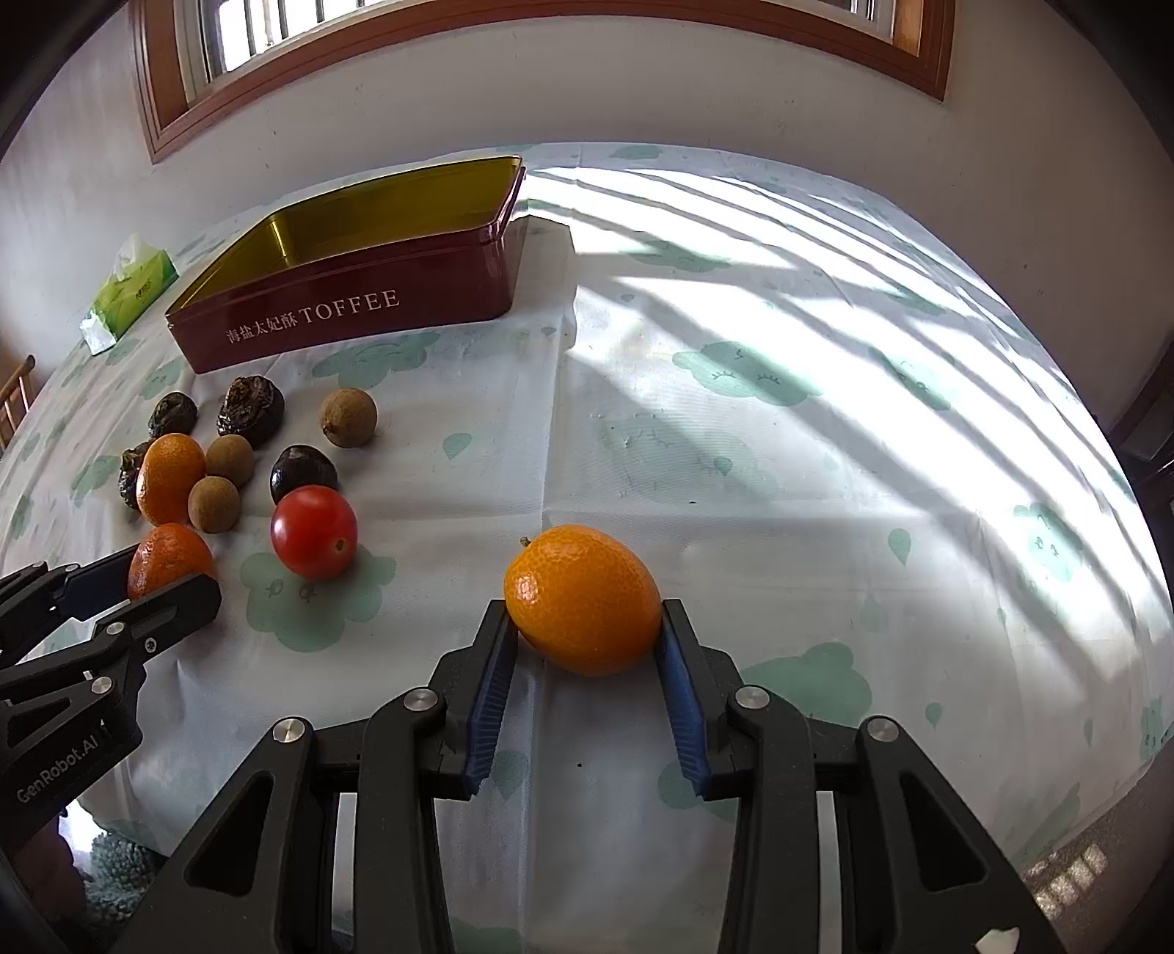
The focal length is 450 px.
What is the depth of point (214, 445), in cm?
14.6
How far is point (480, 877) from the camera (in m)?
0.085
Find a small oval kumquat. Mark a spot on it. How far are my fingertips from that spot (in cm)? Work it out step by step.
Where the fingertips would meet: pixel (587, 622), depth ≈ 12.9 cm
Small oval kumquat: pixel (585, 600), depth ≈ 10.2 cm
Forward = object depth - fingertip depth = 10.2 - 12.9 = -2.7 cm
Right of the fingertips ≈ -0.1 cm
Down from the fingertips ≈ -1.3 cm
Straight-line distance = √(forward² + right² + down²) = √((-2.7)² + (-0.1)² + (-1.3)²) = 3.0 cm
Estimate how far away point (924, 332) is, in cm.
22.6
